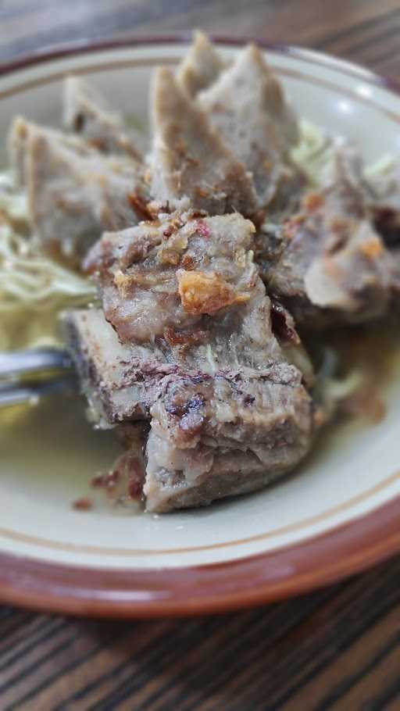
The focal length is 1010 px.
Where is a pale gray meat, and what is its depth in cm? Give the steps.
Pixel: (188, 291)
Opposite edges: (99, 241), (282, 356)
Size in pixels = √((282 − 99)² + (356 − 241)²) = 216 px
Actual size ≈ 5.3 cm
Depth = focal length × actual size ÷ size in pixels = 1010 × 5.3 ÷ 216 = 24.8 cm
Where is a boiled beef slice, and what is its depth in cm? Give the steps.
Pixel: (328, 258)
Opposite edges: (331, 323), (336, 164)
Size in pixels = √((336 − 331)² + (323 − 164)²) = 159 px
Actual size ≈ 4.8 cm
Depth = focal length × actual size ÷ size in pixels = 1010 × 4.8 ÷ 159 = 30.5 cm
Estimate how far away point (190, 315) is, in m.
0.246
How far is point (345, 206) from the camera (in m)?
0.316
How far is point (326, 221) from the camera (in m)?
0.314
